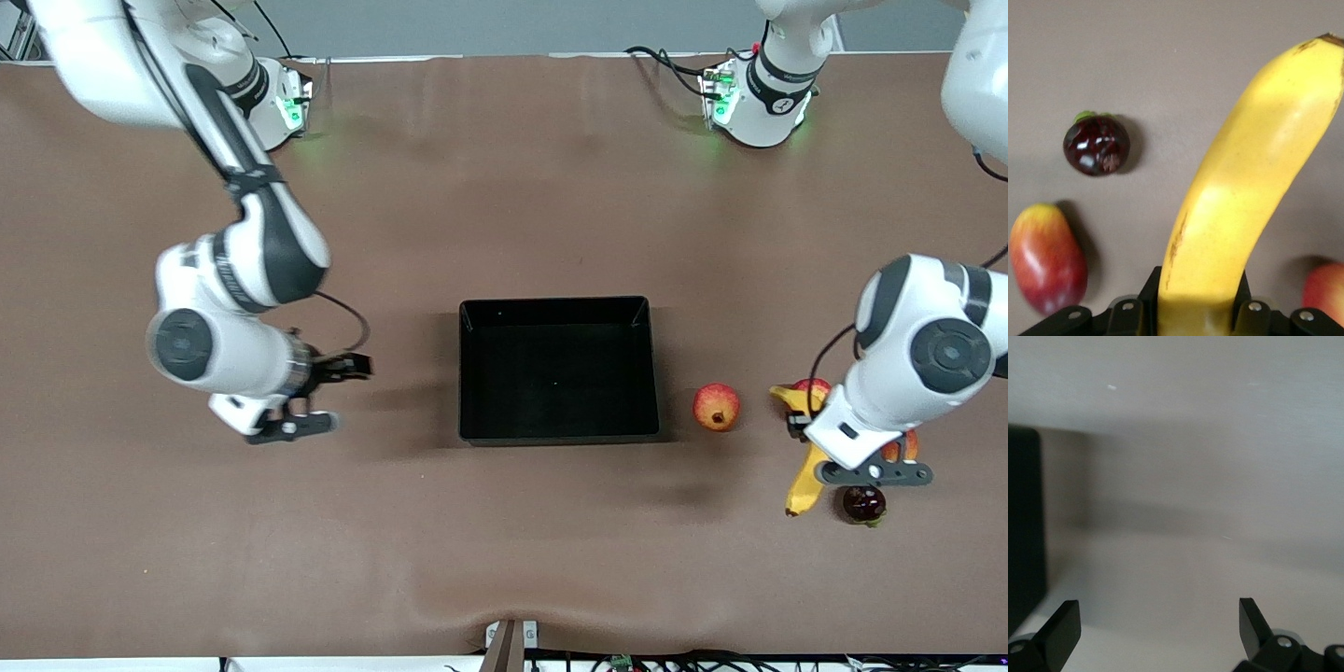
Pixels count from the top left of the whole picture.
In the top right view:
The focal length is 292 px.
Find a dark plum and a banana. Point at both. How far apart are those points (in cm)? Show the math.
Dark plum: at (1096, 144), depth: about 26.2 cm
Banana: at (1253, 187), depth: about 10.4 cm
Offset across the image: about 12.7 cm
Depth offset = 26.2 - 10.4 = 15.8 cm
Total distance = sqrt(offset across the image^2 + depth offset^2) = sqrt(12.7^2 + 15.8^2) = 20.3 cm
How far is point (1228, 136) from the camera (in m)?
0.107
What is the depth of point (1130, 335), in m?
0.091
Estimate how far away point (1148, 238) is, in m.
0.318
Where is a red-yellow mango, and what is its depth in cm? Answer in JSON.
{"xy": [1047, 255], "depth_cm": 28.0}
